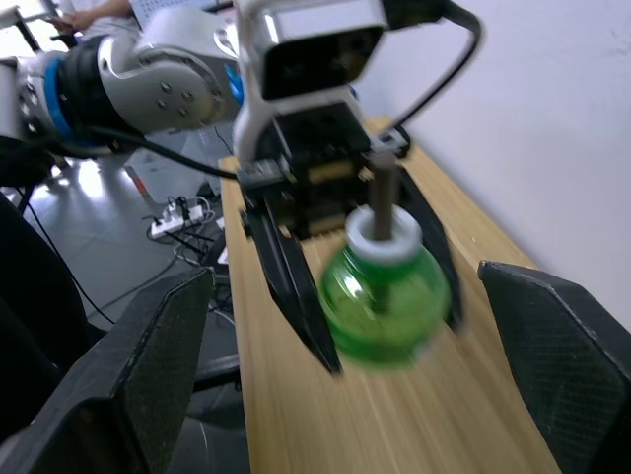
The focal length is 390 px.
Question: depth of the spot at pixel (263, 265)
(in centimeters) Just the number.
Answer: 16.5

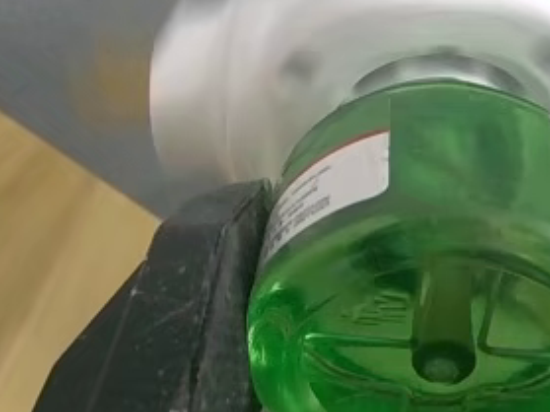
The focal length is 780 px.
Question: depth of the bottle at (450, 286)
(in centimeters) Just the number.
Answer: 7.6

